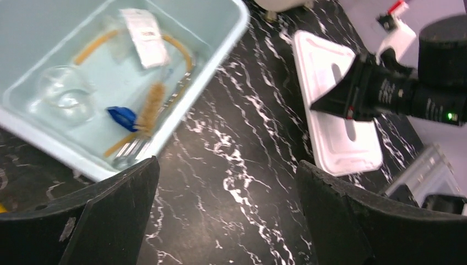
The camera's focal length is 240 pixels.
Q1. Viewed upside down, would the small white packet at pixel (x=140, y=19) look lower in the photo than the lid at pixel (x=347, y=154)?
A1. Yes.

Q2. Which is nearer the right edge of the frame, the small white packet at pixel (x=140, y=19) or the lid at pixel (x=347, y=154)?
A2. The lid.

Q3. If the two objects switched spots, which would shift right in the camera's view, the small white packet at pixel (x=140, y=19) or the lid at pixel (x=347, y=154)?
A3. The small white packet.

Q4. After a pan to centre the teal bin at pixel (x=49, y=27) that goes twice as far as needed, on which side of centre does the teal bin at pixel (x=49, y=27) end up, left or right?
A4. Right.

